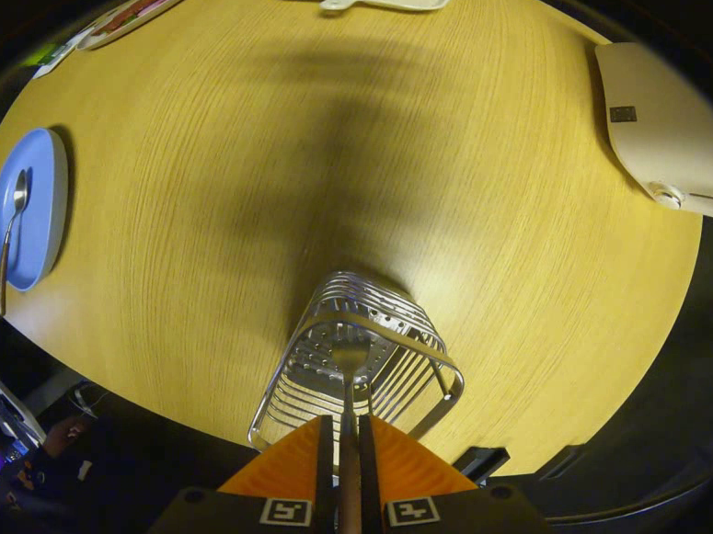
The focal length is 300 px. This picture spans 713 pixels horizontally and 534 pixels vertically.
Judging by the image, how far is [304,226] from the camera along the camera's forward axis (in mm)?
199

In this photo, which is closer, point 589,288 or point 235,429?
point 589,288

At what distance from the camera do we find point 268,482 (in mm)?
71

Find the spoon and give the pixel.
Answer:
[10,236]

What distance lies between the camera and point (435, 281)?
0.205m

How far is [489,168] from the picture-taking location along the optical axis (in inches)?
7.20

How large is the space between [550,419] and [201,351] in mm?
370

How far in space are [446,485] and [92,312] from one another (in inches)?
13.24

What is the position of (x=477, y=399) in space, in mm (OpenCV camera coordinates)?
(111, 133, 230)

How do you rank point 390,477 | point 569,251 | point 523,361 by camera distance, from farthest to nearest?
point 523,361 > point 569,251 > point 390,477

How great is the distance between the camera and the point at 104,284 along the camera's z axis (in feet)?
0.691

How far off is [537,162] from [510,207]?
4.8 cm

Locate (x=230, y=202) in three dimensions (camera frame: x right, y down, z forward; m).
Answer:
(-0.088, -0.054, 0.196)

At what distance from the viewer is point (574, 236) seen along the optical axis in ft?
0.625

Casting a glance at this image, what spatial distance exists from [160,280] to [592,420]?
1.689 feet

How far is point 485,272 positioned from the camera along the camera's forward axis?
20.2 centimetres

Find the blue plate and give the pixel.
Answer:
(41, 191)

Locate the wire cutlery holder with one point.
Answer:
(316, 360)

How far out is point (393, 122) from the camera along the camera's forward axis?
0.178 m

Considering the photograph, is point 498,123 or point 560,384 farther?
point 560,384
